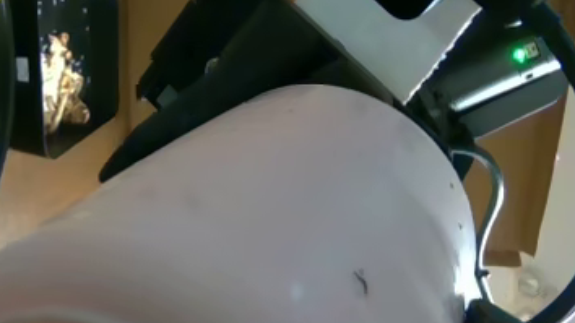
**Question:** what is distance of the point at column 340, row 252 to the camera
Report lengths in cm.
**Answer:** 7.3 centimetres

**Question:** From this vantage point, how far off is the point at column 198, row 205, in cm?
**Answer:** 6.8 centimetres

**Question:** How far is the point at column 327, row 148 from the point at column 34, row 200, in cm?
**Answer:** 56.0 centimetres

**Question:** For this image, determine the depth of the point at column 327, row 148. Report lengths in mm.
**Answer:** 98 millimetres

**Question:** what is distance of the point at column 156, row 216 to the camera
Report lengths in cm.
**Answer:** 6.3 centimetres

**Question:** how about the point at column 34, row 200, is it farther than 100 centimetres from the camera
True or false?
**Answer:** False

